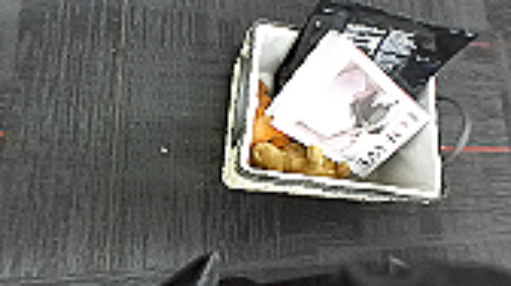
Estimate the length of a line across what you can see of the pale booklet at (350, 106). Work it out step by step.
Physical size ≈ 16.6 cm
Edges: (313, 146), (382, 73)
Size in pixels = sqrt((382 - 313)^2 + (146 - 73)^2) = 100 px
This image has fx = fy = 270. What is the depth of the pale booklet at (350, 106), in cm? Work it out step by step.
Distance from the camera = focal length * physical size / size in pixels = 270 * 16.6 / 100 = 44.8 cm
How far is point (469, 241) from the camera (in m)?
0.70
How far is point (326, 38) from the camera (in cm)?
42.9
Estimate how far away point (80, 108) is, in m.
0.53
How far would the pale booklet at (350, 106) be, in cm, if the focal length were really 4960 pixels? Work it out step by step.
Distance from the camera = focal length * physical size / size in pixels = 4960 * 16.6 / 100 = 823.4 cm
